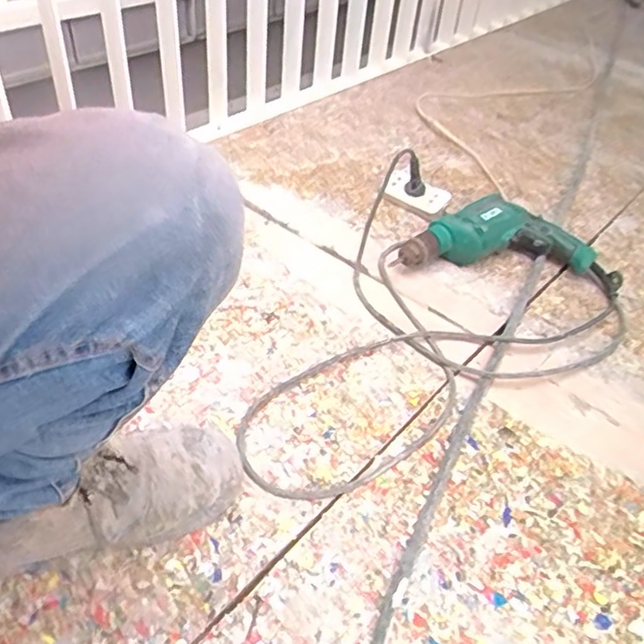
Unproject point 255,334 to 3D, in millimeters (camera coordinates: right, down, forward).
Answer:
(-85, 16, 774)

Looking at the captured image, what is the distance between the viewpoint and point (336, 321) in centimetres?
79.8

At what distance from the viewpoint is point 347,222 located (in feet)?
3.11

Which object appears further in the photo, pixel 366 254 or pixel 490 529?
pixel 366 254

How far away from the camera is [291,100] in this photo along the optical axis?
1.23 m

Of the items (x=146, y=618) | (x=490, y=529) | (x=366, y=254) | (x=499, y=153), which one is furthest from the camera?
(x=499, y=153)

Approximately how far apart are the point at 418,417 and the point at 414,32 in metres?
1.04

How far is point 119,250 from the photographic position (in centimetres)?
26.1

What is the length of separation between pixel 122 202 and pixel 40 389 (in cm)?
9.7

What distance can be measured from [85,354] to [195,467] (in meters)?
0.31

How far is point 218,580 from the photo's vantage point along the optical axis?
1.791 ft

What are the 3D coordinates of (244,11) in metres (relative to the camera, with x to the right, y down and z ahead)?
(-0.138, -0.554, 1.080)

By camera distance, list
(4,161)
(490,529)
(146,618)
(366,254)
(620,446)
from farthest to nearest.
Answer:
1. (366,254)
2. (620,446)
3. (490,529)
4. (146,618)
5. (4,161)

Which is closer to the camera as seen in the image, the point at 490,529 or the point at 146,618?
the point at 146,618

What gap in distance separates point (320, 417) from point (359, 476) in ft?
0.28

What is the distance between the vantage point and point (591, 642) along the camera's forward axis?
529 mm

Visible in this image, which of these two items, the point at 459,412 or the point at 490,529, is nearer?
the point at 490,529

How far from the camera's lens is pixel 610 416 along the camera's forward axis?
70.8 cm

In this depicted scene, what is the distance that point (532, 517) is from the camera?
0.61 metres

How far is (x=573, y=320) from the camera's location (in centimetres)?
81.8

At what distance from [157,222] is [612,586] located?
540 millimetres

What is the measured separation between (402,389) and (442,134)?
0.64 meters

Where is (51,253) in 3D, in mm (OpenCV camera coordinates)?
(-115, -29, 257)
